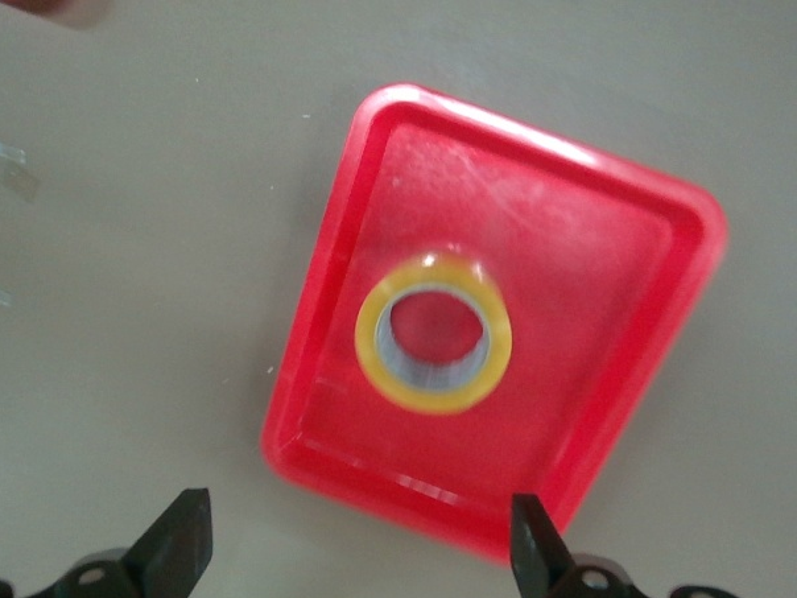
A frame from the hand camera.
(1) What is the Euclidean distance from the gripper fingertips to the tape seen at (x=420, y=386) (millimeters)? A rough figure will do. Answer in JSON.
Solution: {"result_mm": 226}
